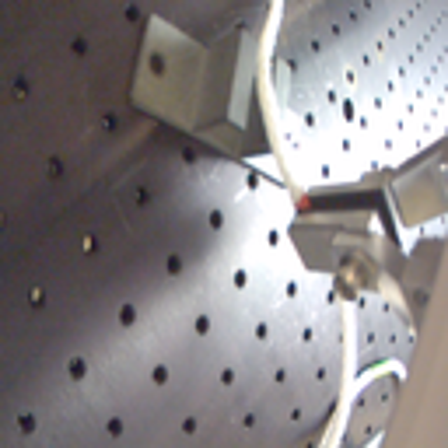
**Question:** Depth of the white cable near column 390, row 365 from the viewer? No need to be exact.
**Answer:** ~25 centimetres

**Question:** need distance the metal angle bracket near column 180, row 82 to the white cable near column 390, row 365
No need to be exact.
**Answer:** ~21 centimetres

